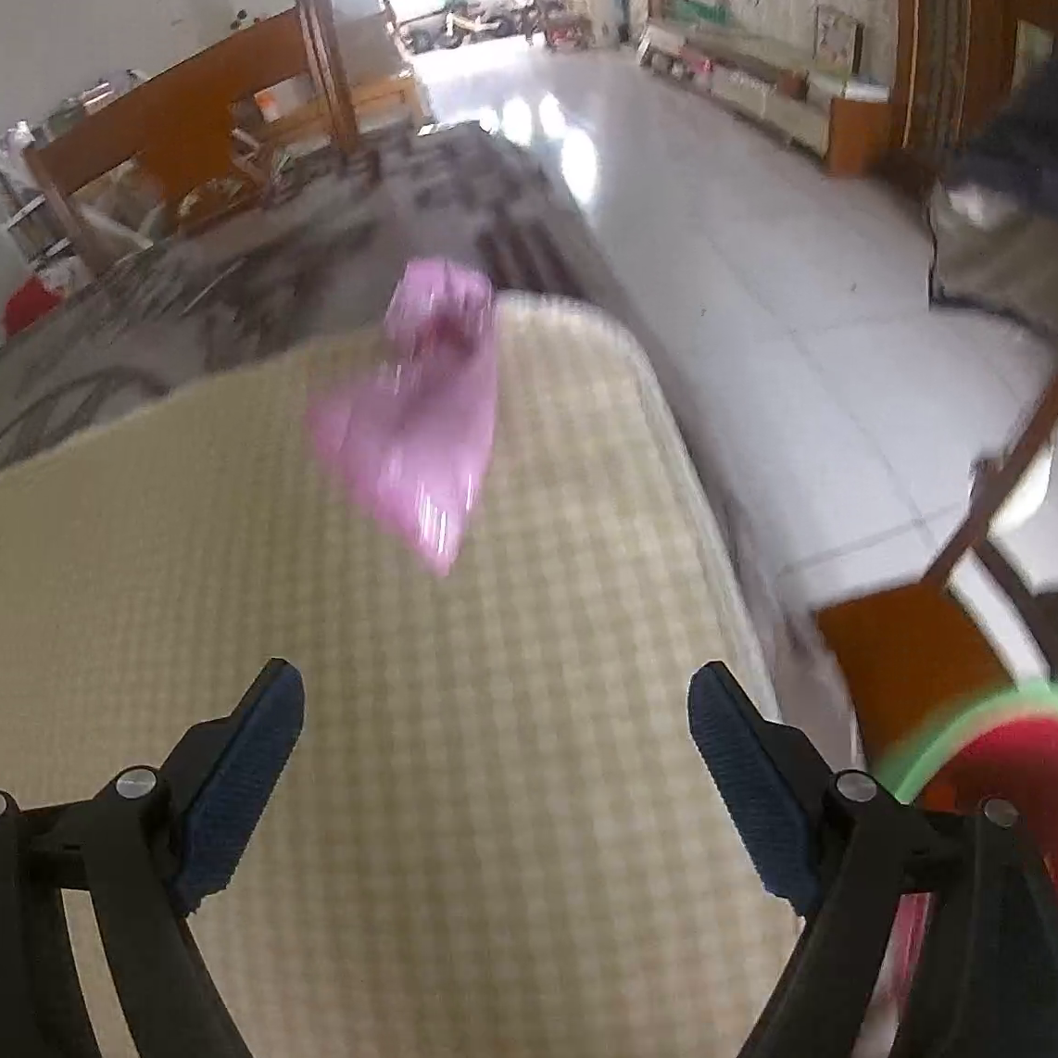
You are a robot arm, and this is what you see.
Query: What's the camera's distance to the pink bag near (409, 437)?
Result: It's 20.6 cm away.
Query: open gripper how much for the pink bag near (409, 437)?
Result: Looks like 5.9 cm.
